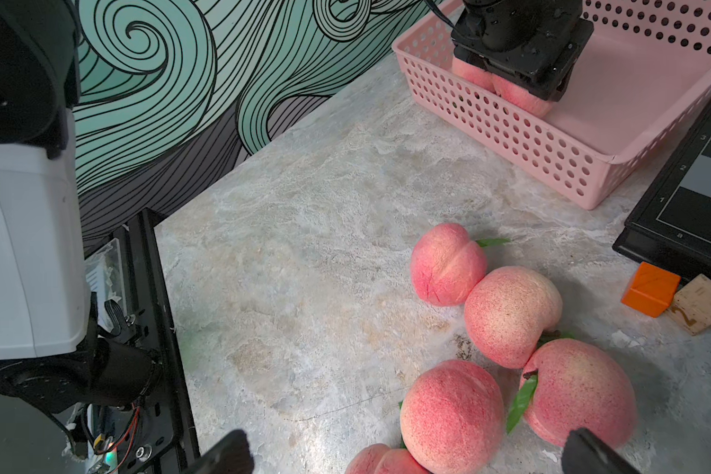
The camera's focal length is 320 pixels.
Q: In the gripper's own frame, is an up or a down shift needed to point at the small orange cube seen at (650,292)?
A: Down
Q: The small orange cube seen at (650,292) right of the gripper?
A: Yes
